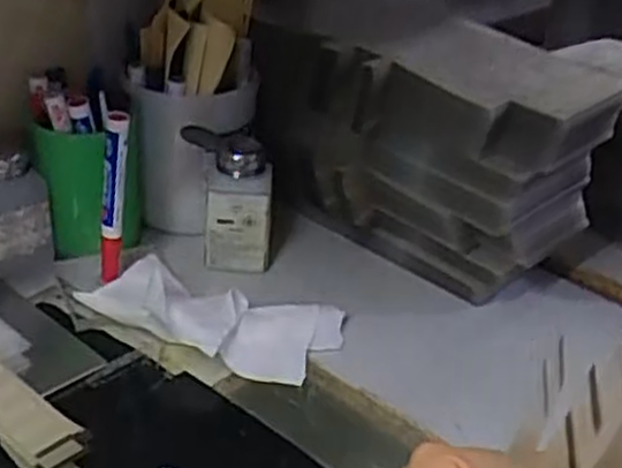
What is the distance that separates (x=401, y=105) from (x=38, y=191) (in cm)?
29.3

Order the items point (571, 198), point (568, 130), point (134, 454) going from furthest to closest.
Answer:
point (571, 198), point (568, 130), point (134, 454)

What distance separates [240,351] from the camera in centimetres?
58.5

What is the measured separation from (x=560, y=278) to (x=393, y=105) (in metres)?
0.23

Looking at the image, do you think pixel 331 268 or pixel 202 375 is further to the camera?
pixel 331 268

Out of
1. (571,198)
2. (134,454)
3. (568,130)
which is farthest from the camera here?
(571,198)

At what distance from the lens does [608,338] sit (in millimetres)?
661

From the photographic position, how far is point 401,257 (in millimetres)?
714

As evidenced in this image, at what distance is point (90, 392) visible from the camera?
0.56 metres

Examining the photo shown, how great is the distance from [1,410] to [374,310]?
0.965 feet

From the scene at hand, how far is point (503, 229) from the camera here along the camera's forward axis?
62.4 centimetres

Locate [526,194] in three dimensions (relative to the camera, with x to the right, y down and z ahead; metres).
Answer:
(0.155, -0.028, 0.603)

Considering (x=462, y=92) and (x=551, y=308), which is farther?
(x=551, y=308)

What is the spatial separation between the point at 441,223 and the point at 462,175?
5.0 cm

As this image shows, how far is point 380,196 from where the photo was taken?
67.8cm

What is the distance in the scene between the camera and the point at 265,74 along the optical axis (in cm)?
70.0

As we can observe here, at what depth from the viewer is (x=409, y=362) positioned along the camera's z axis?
0.61m

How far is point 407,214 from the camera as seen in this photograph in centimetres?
67.3

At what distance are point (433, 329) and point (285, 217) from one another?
0.19m

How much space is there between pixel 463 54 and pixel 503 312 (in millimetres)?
206

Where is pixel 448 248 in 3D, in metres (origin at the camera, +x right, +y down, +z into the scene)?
(0.109, 0.012, 0.660)

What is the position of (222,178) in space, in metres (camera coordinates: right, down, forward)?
(-0.071, -0.045, 0.666)

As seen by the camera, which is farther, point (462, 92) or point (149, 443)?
point (462, 92)
